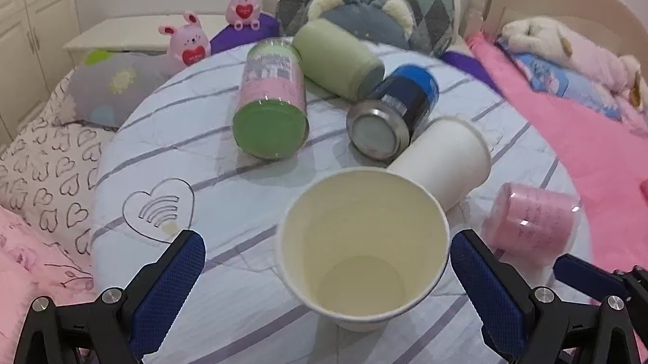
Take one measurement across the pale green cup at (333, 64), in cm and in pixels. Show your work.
Actual size ≈ 7.4 cm
Edge pixels: (320, 86), (352, 35)
Size in the image = √((352 - 320)² + (86 - 35)²) = 60 px
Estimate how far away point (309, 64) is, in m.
0.351
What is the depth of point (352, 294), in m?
0.169
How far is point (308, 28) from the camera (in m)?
0.346
